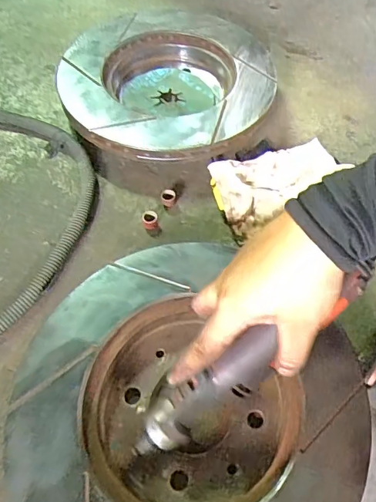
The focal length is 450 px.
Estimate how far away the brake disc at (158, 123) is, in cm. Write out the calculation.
Endpoints: (55, 81), (278, 81)
Real span ≈ 27.5 cm
Span in the image = 278 - 55 = 223 px
Distance = focal length * real span / span in the image = 450 * 27.5 / 223 = 55.5 cm
